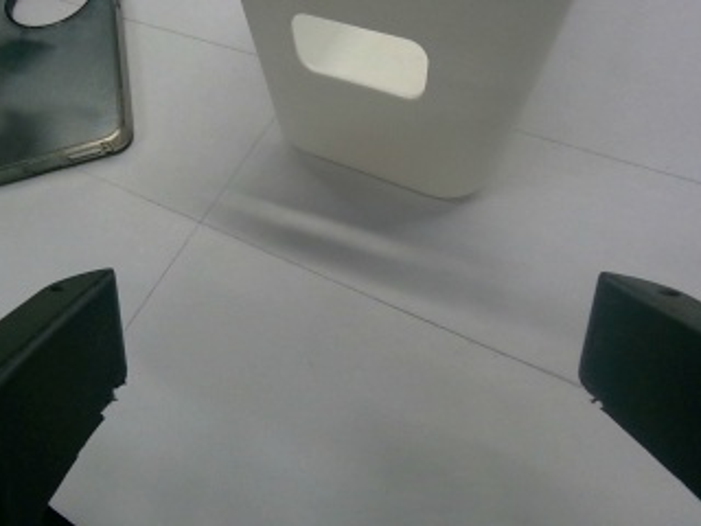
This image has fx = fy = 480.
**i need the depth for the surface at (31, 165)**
Roughly 20.3 centimetres from the viewpoint.

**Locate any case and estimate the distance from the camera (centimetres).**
(47, 93), 22.5 centimetres

